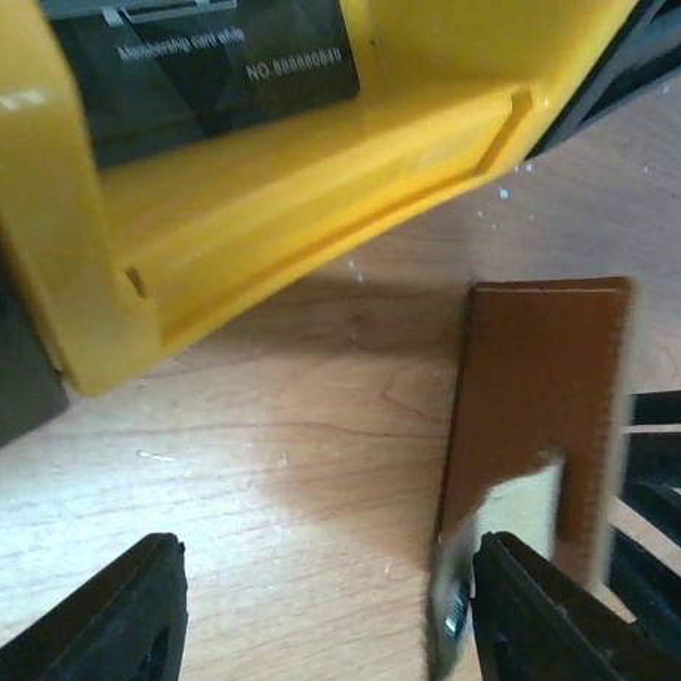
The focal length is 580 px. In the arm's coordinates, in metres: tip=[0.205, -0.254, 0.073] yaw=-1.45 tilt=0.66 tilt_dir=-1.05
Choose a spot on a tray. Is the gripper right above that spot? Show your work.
Tray: at (295, 222)
Where the gripper would land: (183, 457)
Offset right in the picture ≈ 0.008 m
Offset up in the picture ≈ 0.055 m
Picture right, in the arm's axes = (cos(yaw), sin(yaw)) = (cos(-1.45), sin(-1.45)) = (0.121, -0.993)
Picture up, in the arm's axes = (-sin(yaw), cos(yaw)) = (0.993, 0.121)
Move = offset right * picture right + offset up * picture up = 0.008 * (0.121, -0.993) + 0.055 * (0.993, 0.121) = (0.056, -0.001) m
Goal = tip + move = (0.205, -0.254) + (0.056, -0.001) = (0.261, -0.255) m
Length of the move = sqrt(0.056^2 + (-0.001)^2) = 0.056 m
Lined up (within 0.02 m)? 0.056 >= 0.02, so no
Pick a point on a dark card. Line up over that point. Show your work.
Dark card: at (221, 74)
Where the gripper would land: (183, 457)
Offset right in the picture ≈ 0.011 m
Offset up in the picture ≈ 0.089 m
Picture right, in the arm's axes = (cos(yaw), sin(yaw)) = (cos(-1.45), sin(-1.45)) = (0.121, -0.993)
Picture up, in the arm's axes = (-sin(yaw), cos(yaw)) = (0.993, 0.121)
Move = offset right * picture right + offset up * picture up = 0.011 * (0.121, -0.993) + 0.089 * (0.993, 0.121) = (0.090, 0.000) m
Goal = tip + move = (0.205, -0.254) + (0.090, 0.000) = (0.295, -0.254) m
Length of the move = sqrt(0.090^2 + 0.000^2) = 0.090 m
Lined up before the move (within 0.02 m)? 0.090 >= 0.02, so no
